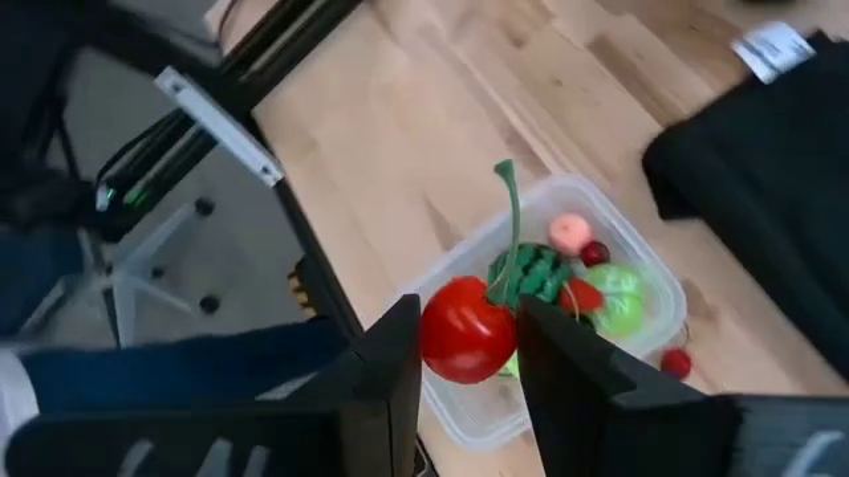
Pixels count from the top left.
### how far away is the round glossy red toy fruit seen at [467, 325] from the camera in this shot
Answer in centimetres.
Approximately 9.8 cm

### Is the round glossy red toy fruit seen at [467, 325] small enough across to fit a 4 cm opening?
Yes

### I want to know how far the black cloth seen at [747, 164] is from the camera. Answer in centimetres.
Approximately 29.4 cm

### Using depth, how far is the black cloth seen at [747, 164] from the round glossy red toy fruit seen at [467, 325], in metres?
Approximately 0.295 m

